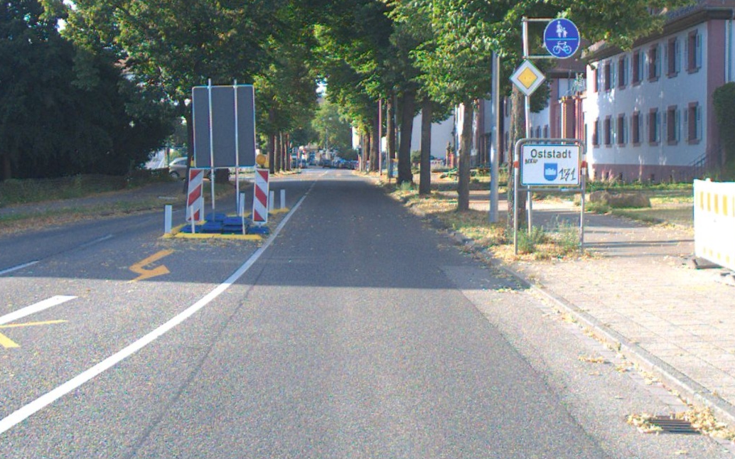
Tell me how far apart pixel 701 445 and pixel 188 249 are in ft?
44.4

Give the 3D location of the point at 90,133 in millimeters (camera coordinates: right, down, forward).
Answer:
(-12406, -4107, 51098)

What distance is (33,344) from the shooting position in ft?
31.2

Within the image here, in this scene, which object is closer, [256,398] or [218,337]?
[256,398]

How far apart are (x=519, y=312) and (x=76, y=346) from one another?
4.79 metres

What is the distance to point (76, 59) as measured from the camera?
49888 millimetres

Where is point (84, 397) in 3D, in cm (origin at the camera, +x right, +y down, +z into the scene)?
(-184, 104, 751)

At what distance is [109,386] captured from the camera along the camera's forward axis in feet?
26.0

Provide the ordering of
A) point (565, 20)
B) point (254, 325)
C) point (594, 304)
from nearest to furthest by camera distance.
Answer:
point (254, 325), point (594, 304), point (565, 20)

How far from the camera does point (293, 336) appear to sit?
1023 centimetres

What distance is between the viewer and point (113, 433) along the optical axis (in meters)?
6.77

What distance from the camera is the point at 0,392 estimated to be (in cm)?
767

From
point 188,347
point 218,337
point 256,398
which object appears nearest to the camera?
point 256,398

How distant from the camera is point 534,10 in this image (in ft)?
61.6

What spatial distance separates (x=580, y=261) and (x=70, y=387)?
10.2m

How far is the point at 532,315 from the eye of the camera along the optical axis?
11854 millimetres

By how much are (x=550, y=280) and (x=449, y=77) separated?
1594 cm

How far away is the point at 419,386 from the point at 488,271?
818 cm

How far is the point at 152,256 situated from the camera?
17.6 meters

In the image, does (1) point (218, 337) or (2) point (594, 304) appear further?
(2) point (594, 304)

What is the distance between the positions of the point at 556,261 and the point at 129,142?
138 feet

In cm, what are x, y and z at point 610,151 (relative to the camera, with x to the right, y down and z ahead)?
(1378, -419, 6501)

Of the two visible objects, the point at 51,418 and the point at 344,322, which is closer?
the point at 51,418
